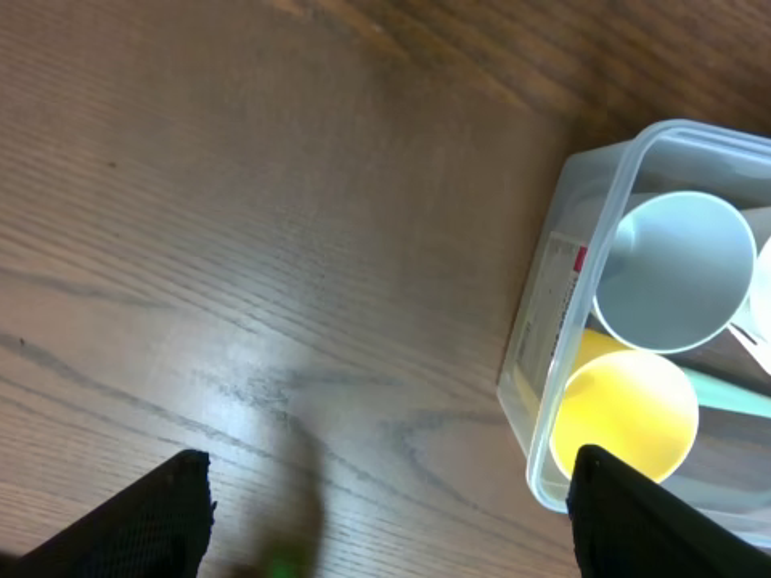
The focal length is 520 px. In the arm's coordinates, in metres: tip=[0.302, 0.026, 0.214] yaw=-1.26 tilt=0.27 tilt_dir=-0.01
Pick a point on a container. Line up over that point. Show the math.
Container: at (770, 482)
Spot straight below the gripper: (348, 270)
Offset right in the image ~ 0.303 m
Offset up in the image ~ -0.158 m
Image right, in the arm's axes = (cos(yaw), sin(yaw)) = (cos(-1.26), sin(-1.26)) = (0.306, -0.952)
Image up, in the arm's axes = (-sin(yaw), cos(yaw)) = (0.952, 0.306)
Move = offset right * image right + offset up * image up = 0.303 * (0.306, -0.952) + (-0.158) * (0.952, 0.306) = (-0.058, -0.337) m
New position = tip + move = (0.302, 0.026) + (-0.058, -0.337) = (0.244, -0.311) m
Length of the move = sqrt((-0.058)**2 + (-0.337)**2) = 0.342 m
Lined up before the move (within 0.02 m)? 0.342 >= 0.02, so no
